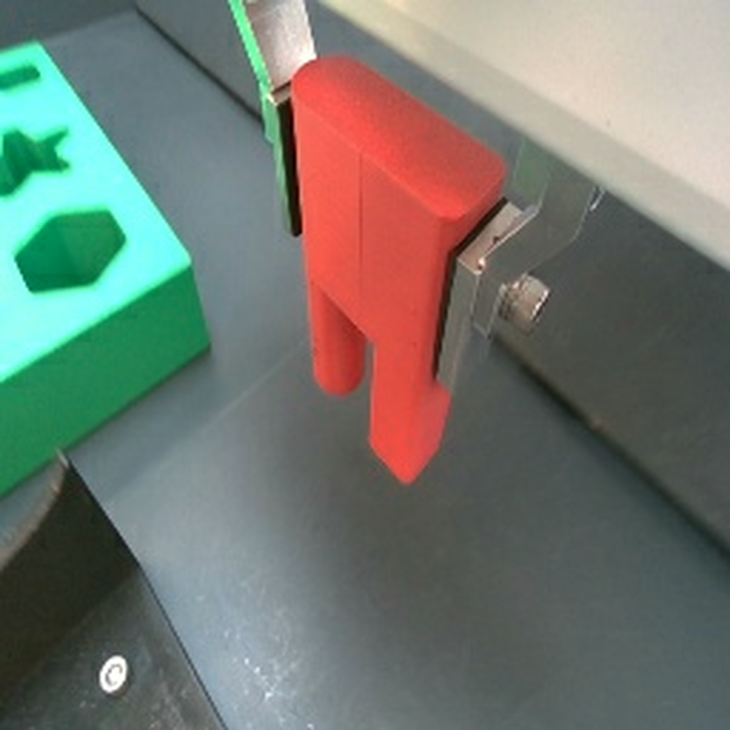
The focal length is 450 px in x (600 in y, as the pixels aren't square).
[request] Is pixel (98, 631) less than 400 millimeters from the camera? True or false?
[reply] true
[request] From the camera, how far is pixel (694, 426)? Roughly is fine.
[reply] 218 millimeters
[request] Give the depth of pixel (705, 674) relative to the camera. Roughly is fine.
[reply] 192 millimeters
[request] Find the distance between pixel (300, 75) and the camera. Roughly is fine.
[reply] 123 millimeters
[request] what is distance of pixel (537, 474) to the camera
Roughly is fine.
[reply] 234 millimeters
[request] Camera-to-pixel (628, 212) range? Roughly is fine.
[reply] 233 millimeters
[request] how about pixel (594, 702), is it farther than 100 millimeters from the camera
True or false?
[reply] true
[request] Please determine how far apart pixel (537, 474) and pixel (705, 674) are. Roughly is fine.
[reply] 91 millimeters
